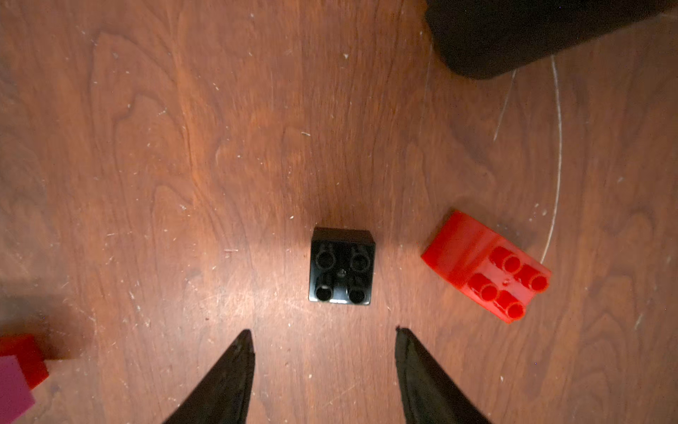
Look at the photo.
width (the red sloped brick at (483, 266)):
32 millimetres
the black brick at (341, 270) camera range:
119 millimetres
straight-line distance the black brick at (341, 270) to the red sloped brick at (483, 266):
71 millimetres
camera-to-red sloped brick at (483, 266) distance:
119 millimetres
